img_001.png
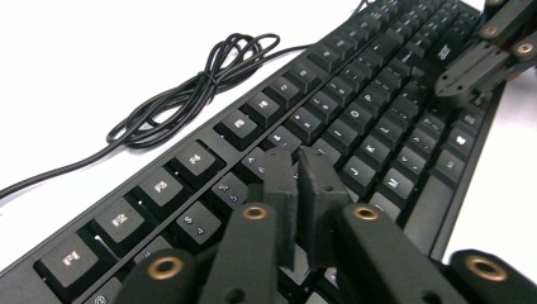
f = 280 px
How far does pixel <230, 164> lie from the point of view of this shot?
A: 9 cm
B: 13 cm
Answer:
B
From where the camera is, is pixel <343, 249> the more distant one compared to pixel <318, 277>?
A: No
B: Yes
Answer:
A
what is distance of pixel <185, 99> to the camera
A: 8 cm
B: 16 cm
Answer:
B
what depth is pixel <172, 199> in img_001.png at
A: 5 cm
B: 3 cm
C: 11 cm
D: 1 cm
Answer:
C
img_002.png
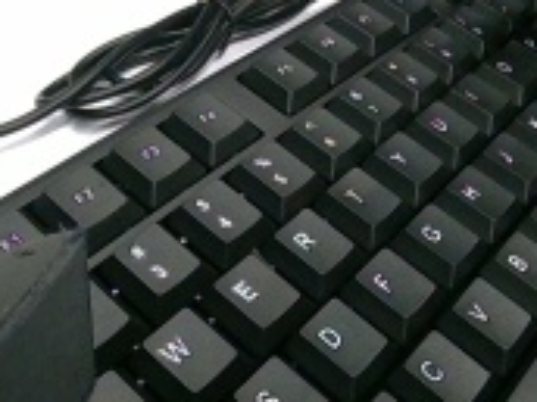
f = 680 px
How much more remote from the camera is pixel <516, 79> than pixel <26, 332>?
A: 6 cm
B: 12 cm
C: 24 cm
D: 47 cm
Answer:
B
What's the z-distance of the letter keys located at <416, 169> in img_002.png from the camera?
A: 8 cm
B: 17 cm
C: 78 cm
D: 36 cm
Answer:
B
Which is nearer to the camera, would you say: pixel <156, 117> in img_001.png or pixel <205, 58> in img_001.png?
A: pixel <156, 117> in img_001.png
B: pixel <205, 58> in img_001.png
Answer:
A
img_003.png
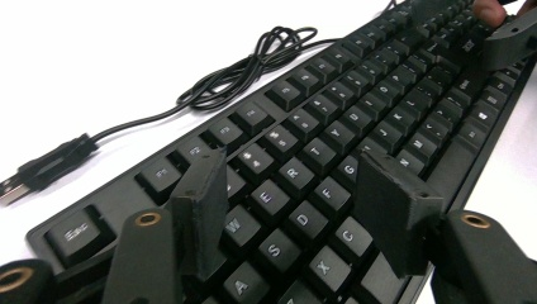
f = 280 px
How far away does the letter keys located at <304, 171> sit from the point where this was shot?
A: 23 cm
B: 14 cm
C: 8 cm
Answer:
B
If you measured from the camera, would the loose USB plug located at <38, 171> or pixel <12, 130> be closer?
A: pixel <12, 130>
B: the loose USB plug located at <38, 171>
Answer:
B
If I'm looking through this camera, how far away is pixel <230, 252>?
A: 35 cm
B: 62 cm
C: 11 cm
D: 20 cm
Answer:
C
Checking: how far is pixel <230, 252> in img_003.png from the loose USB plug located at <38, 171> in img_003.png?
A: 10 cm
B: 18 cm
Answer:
A
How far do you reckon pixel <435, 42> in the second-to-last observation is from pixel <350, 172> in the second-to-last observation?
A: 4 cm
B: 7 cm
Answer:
B
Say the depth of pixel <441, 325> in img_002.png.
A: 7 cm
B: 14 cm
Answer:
B
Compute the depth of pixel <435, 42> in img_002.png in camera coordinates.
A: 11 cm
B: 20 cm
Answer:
B
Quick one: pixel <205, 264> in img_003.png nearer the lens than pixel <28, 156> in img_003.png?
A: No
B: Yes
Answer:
B
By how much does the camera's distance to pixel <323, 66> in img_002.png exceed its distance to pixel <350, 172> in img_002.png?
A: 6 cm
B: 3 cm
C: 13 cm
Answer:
B
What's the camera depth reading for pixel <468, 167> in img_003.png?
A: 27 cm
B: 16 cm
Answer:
B
